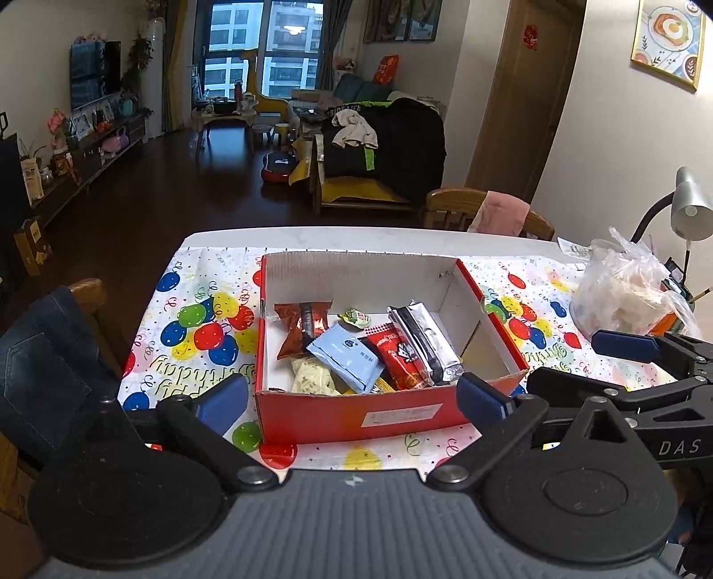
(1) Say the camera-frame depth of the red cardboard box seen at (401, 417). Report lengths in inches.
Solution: Somewhere near 12.7 in.
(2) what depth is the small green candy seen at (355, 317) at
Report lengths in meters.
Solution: Somewhere near 0.480 m.
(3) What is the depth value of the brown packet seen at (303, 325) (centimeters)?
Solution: Approximately 40.3 cm.
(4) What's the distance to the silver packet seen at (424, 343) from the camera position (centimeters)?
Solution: It's about 38.4 cm away.
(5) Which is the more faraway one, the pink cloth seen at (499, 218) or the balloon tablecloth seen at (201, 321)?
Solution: Farther: the pink cloth
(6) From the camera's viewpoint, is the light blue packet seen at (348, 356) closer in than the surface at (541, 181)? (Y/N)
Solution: Y.
